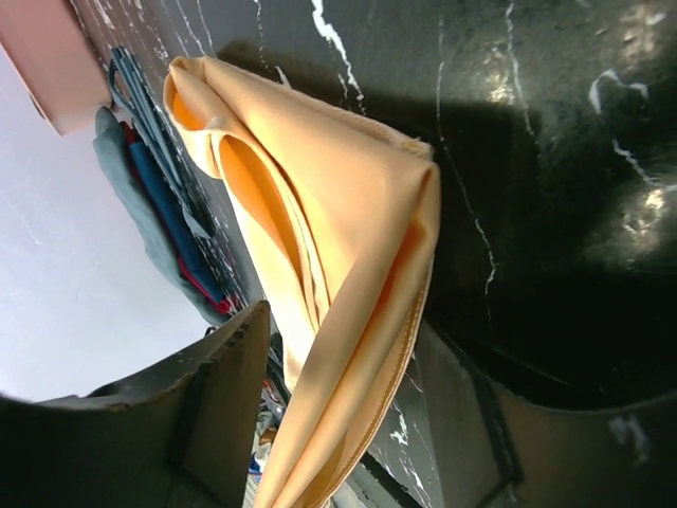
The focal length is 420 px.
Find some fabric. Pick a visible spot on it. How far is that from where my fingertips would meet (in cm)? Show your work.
Where the fingertips would meet: at (337, 312), depth ≈ 14.9 cm
Fabric: at (109, 143), depth ≈ 51.6 cm
Forward = object depth − fingertip depth = 51.6 − 14.9 = 36.7 cm
Right of the fingertips ≈ -29.2 cm
Down from the fingertips ≈ -16.4 cm
Straight-line distance = √(forward² + right² + down²) = √(36.7² + (-29.2)² + (-16.4)²) = 49.7 cm
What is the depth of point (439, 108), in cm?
9.5
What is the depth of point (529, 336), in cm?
10.8
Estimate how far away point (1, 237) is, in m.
0.69
